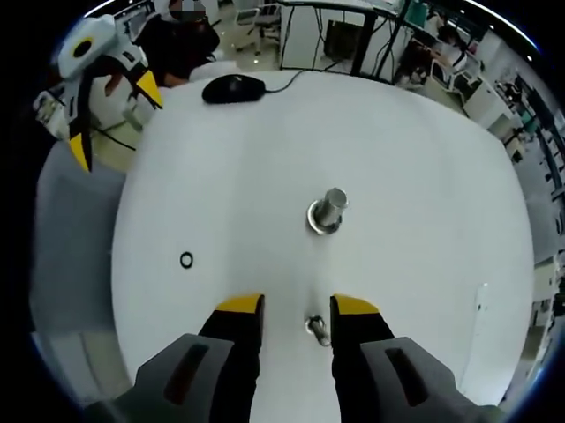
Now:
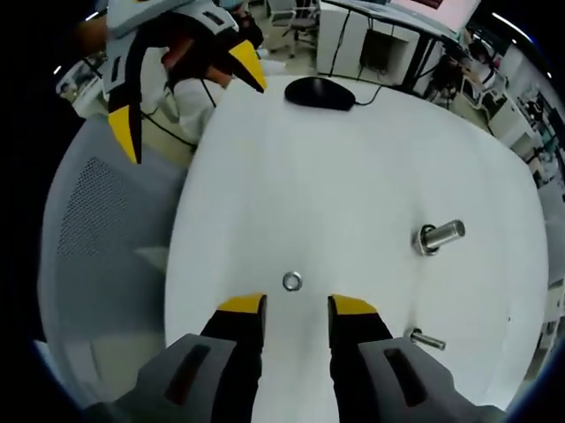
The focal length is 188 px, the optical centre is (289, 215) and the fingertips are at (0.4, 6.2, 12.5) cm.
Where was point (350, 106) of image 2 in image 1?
[261, 95]
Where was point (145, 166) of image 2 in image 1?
[94, 174]
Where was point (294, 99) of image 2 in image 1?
[209, 98]
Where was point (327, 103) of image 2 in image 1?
[239, 97]
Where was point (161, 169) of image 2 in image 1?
[105, 176]
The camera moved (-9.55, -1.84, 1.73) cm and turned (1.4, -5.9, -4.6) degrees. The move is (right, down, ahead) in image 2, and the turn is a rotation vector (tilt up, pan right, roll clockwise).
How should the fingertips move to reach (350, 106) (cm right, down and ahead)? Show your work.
In image 1: (261, 95)
Lens distortion: too large to triangulate
Depth by eye ≈ 23.9 cm
Right of the camera ≈ 9.4 cm
Down from the camera ≈ -16.6 cm
Offset = (right, down, depth) - fingertips = (9.4, -16.6, 23.9) - (0.4, 6.2, 12.5) = (9.0, -22.8, 11.4) cm
If I closed now, would that point be between the fingertips? no
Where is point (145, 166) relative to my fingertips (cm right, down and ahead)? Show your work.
In image 1: (94, 174)
Lens distortion: too large to triangulate
Depth by eye ≈ 17.1 cm
Right of the camera ≈ -17.3 cm
Down from the camera ≈ -5.9 cm
Offset = (right, down, depth) - fingertips = (-17.3, -5.9, 17.1) - (0.4, 6.2, 12.5) = (-17.7, -12.1, 4.6) cm
If I closed now, would that point be between the fingertips? no
